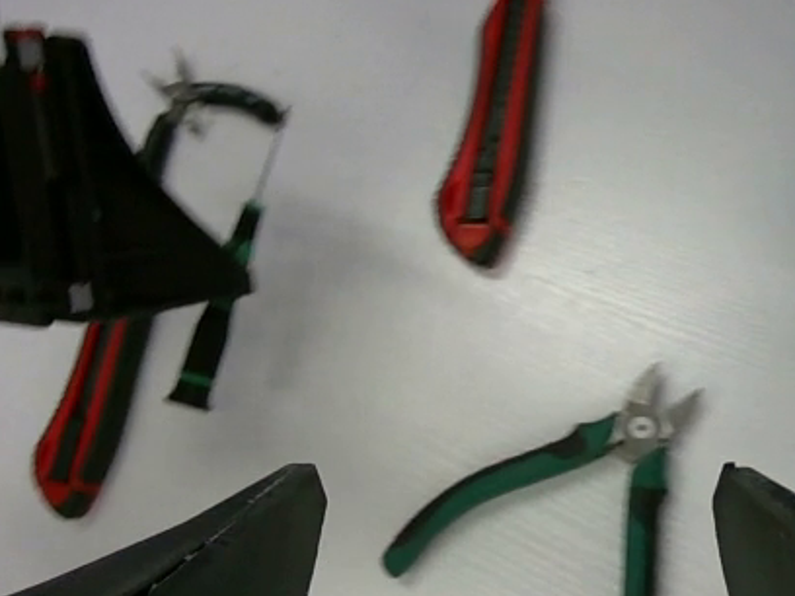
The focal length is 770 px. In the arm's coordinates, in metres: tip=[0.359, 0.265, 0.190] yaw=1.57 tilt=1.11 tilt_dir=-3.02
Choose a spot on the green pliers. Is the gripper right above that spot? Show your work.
Green pliers: at (640, 569)
Spot straight below the gripper: (628, 521)
Gap right in the image ≈ 0.004 m
Gap up in the image ≈ -0.019 m
Image right, in the arm's axes = (cos(yaw), sin(yaw)) = (cos(1.57), sin(1.57)) = (0.001, 1.000)
Image up, in the arm's axes = (-sin(yaw), cos(yaw)) = (-1.000, 0.001)
Move = gap right × image right + gap up × image up = 0.004 × (0.001, 1.000) + (-0.019) × (-1.000, 0.001) = (0.019, 0.004) m
Goal = tip + move = (0.359, 0.265) + (0.019, 0.004) = (0.378, 0.269) m
Length of the move = √(0.019² + 0.004²) = 0.019 m
Lined up (within 0.02 m)? 0.019 < 0.02, so yes
